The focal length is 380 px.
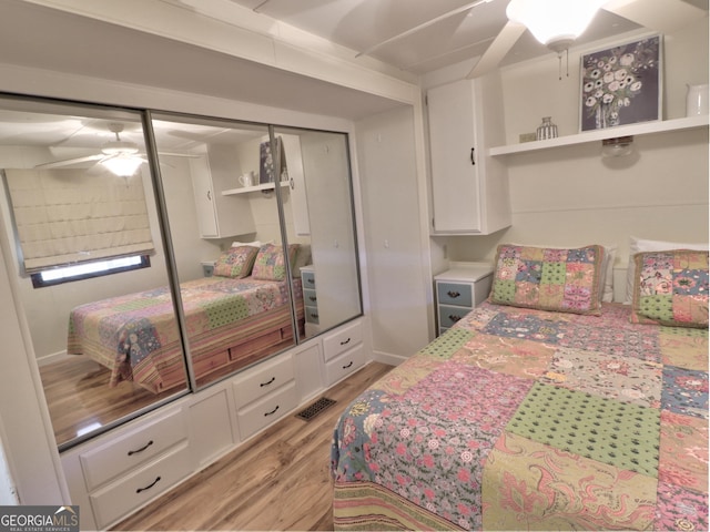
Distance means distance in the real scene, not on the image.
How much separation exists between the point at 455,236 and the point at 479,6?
1853mm

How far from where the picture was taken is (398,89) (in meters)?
2.62

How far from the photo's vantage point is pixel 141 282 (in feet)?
6.58

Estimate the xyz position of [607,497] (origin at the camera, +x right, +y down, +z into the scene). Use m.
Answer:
(0.67, 0.62, 1.00)

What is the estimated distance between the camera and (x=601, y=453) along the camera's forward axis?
1155 millimetres

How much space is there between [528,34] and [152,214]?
244 cm

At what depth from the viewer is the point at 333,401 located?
2822mm

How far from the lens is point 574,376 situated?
63.7 inches

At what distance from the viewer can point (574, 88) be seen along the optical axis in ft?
8.56

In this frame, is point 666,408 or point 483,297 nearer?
point 666,408

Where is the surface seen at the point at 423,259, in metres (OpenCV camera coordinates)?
(0.55, -0.05, 3.01)

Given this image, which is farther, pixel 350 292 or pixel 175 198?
pixel 350 292

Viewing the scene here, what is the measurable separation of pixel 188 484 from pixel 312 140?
7.87 ft

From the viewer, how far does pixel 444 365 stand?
5.94 ft

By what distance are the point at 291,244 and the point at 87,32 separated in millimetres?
1630

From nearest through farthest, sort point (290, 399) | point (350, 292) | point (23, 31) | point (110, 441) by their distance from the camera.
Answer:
point (23, 31), point (110, 441), point (290, 399), point (350, 292)

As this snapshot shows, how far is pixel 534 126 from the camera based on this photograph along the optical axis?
2.82 metres

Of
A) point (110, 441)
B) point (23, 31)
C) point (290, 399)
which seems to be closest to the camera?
point (23, 31)

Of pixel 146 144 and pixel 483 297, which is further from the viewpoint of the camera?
pixel 483 297

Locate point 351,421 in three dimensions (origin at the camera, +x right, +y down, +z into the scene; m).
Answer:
(-0.02, 0.62, 1.50)

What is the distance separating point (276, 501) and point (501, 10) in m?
2.77

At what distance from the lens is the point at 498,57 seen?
5.22ft

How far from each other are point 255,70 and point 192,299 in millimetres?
1301
